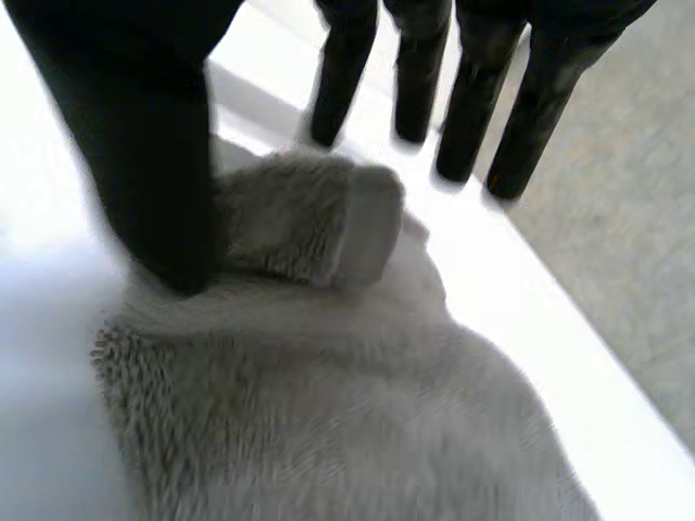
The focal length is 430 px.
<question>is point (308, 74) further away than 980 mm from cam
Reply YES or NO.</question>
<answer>NO.</answer>
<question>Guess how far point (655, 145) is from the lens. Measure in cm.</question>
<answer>59.4 cm.</answer>
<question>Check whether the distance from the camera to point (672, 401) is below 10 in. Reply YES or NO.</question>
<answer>NO.</answer>
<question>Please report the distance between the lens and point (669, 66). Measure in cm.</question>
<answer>60.3 cm.</answer>
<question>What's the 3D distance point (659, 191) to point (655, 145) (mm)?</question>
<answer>69 mm.</answer>
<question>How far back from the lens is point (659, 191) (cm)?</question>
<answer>57.9 cm.</answer>
